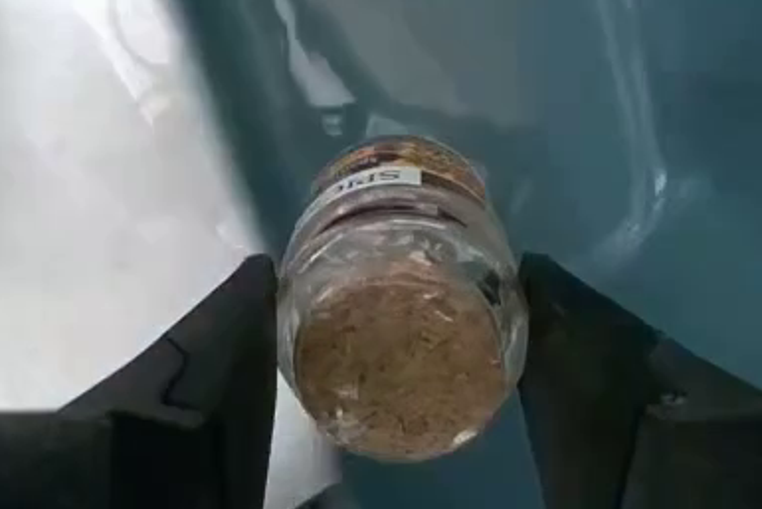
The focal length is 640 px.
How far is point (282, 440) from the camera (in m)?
0.262
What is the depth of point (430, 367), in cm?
8.9
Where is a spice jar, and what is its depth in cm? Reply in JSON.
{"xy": [402, 315], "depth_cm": 8.8}
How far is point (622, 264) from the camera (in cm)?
25.8
